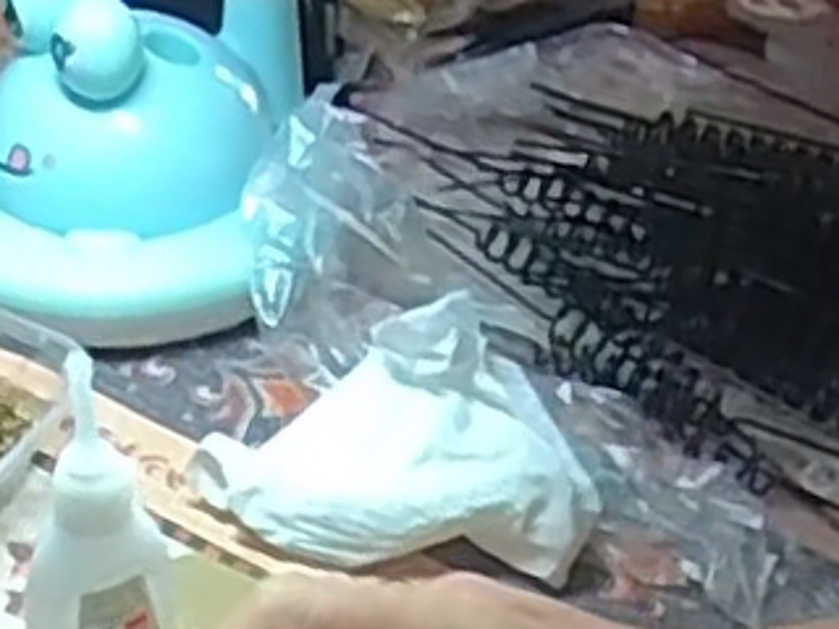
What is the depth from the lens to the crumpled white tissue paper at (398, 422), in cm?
40.2
